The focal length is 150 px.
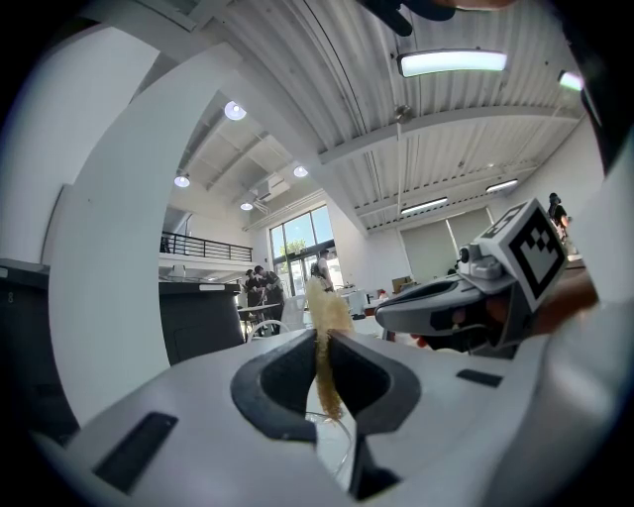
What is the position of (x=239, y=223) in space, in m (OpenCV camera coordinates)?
(-4.040, -1.489, 6.907)

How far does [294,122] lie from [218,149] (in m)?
4.57

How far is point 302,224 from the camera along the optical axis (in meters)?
6.53

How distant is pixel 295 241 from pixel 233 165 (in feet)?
12.87

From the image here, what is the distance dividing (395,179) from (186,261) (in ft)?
22.91

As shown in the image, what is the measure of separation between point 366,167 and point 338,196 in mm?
690

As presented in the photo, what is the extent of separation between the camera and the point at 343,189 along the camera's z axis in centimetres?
262.8

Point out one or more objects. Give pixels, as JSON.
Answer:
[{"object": "tan sponge", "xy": [326, 318]}]

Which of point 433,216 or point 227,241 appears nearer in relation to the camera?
point 433,216

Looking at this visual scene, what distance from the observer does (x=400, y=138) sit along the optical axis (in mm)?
1421

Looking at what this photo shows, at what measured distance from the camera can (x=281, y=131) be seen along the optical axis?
3.719 feet

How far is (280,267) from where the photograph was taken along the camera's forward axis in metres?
6.78

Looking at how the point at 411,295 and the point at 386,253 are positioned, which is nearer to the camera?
the point at 411,295

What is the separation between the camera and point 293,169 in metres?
4.81

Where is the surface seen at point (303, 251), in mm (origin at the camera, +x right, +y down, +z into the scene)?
(-668, -70, 6355)

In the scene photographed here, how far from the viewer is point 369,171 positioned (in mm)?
2340

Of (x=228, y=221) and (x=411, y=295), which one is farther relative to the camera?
(x=228, y=221)

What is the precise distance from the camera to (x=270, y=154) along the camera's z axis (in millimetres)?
4335
